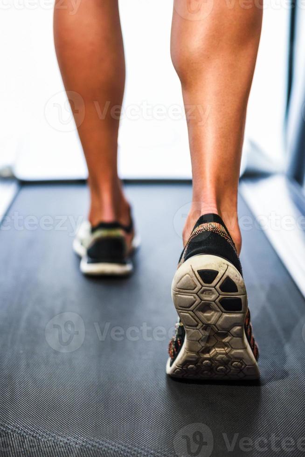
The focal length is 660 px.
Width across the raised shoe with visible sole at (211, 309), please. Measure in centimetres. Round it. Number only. 8
